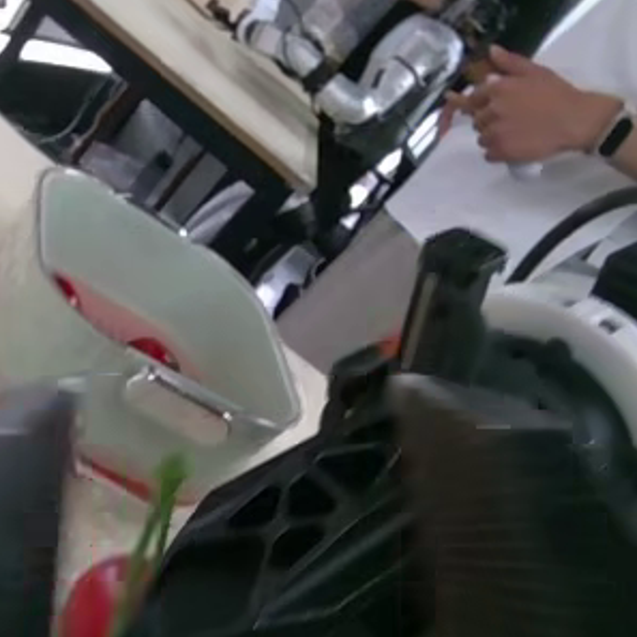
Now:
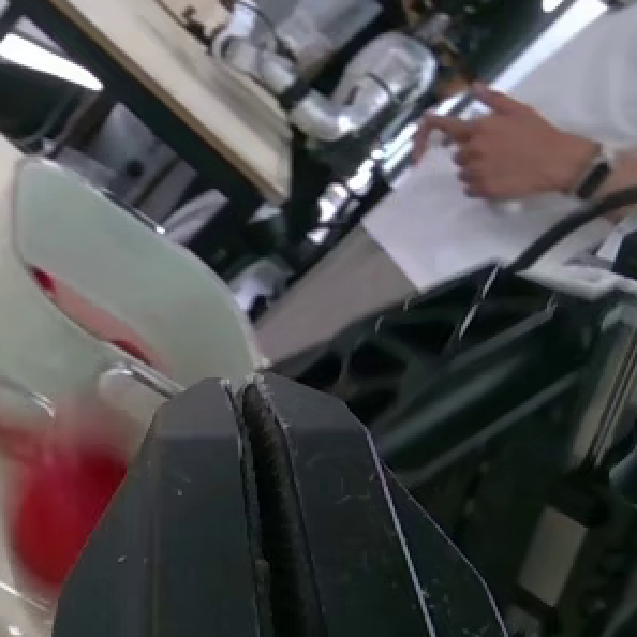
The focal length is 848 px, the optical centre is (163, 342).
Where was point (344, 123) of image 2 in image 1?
[369, 105]
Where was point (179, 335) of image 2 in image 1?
[204, 334]
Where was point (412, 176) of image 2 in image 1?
[436, 154]
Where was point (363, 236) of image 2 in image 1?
[386, 219]
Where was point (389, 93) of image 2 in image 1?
[415, 75]
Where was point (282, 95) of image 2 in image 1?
[306, 78]
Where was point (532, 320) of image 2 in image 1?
moved
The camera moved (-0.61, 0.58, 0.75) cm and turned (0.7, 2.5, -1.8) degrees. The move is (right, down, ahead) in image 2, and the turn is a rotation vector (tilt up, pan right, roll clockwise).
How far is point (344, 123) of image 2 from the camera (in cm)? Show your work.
In image 1: (369, 105)
Lens distortion: small
With the camera's turn undone = (369, 105) rotated by (-0.7, -2.5, 1.8) degrees = (337, 124)
Shift in x = 337 - 344 = -7 px, too small to triangulate
Depth by eye ≈ 147.6 cm
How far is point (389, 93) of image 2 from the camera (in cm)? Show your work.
In image 1: (415, 75)
Lens distortion: small
With the camera's turn undone = (415, 75) rotated by (-0.7, -2.5, 1.8) degrees = (382, 97)
Shift in x = 382 - 389 = -7 px, too small to triangulate
Depth by eye ≈ 146.7 cm
